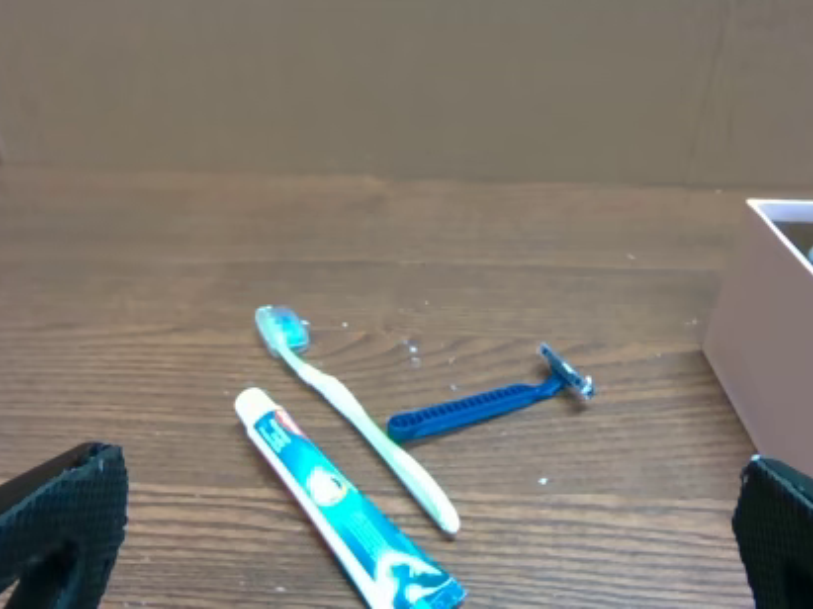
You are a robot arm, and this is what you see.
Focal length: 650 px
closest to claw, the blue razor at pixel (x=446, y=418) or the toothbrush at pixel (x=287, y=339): the blue razor
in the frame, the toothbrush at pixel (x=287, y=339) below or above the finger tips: above
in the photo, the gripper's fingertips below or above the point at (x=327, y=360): below
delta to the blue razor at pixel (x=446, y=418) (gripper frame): 0.009 m right / 0.144 m down / 0.184 m forward
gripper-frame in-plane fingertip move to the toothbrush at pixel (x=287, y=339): 0.083 m left / 0.138 m down
